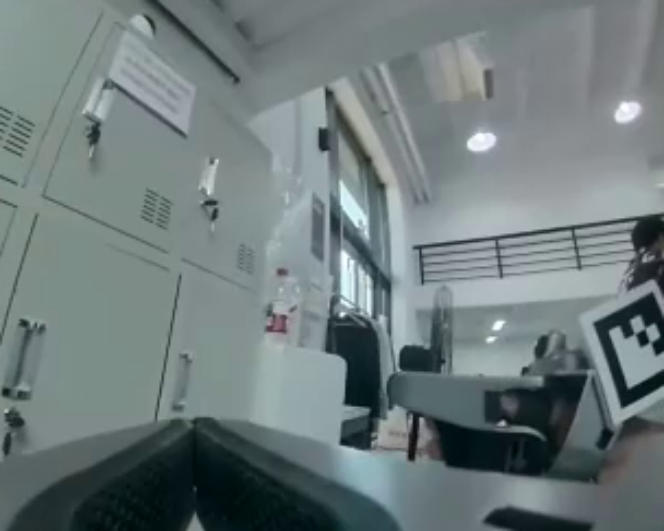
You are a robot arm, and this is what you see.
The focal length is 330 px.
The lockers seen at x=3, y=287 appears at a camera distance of 0.27 metres.
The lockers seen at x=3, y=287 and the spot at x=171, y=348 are 0.32 metres apart.
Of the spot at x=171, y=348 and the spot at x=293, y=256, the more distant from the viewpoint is the spot at x=293, y=256.
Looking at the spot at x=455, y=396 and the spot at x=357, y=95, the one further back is the spot at x=357, y=95.
